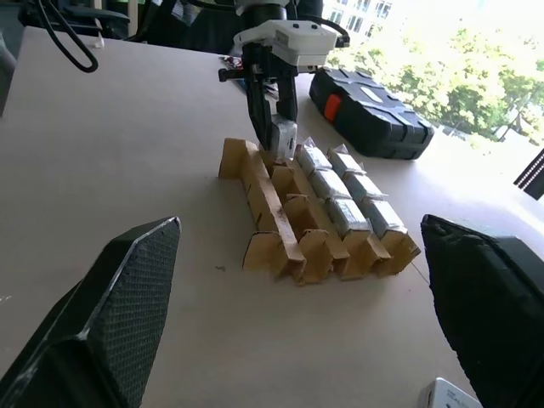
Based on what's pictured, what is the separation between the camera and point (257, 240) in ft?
0.93

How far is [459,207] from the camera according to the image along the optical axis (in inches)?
19.83

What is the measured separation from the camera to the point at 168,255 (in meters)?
0.09

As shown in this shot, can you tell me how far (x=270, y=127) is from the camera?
35.1 cm

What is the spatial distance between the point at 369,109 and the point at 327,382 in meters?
0.42

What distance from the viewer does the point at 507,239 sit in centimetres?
7.3

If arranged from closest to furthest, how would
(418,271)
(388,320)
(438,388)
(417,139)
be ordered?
(438,388) < (388,320) < (418,271) < (417,139)

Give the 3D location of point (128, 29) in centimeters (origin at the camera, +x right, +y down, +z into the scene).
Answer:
(-42.6, -53.5, 100.3)

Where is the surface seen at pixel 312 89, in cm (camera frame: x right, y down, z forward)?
(8.4, -22.5, 65.0)

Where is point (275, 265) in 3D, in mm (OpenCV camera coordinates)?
(6, 55, 304)

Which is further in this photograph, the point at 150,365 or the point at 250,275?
the point at 250,275

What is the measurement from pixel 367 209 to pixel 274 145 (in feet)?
0.39

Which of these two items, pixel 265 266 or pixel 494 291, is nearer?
pixel 494 291

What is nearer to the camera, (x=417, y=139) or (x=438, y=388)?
(x=438, y=388)

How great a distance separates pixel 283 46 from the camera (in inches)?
11.32

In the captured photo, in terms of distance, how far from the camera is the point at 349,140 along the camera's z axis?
1.850 ft

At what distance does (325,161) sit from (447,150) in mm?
419

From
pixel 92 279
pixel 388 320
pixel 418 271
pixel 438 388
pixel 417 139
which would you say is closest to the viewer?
pixel 92 279

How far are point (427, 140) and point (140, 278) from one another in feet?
1.87

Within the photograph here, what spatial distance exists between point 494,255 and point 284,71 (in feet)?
0.95

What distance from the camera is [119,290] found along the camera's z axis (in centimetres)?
6.4

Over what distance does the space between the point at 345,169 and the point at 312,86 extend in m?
0.32

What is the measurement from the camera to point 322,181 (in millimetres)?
355
